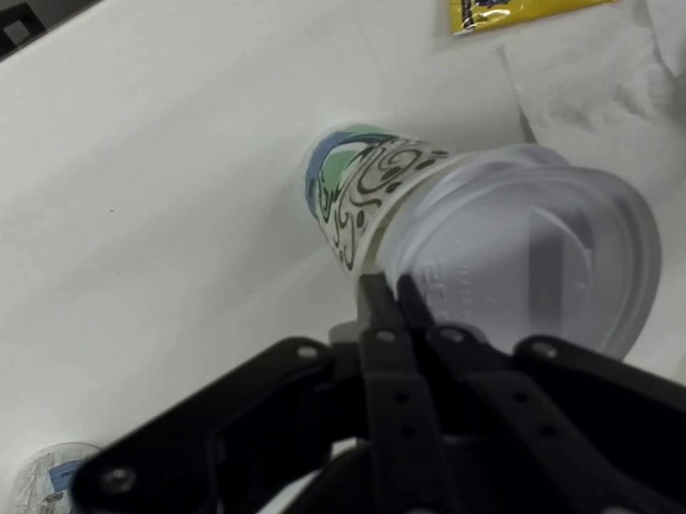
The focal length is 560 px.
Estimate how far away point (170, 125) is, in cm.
27.6
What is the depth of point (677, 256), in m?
0.43
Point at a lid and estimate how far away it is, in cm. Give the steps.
Location: (527, 250)
Edges: (384, 250), (659, 265)
Apparent size = √((659 - 384)² + (265 - 250)²) = 275 px
Actual size ≈ 8.9 cm
Distance = focal length · actual size / apparent size = 560 · 8.9 / 275 = 18.1 cm
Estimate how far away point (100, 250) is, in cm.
29.4
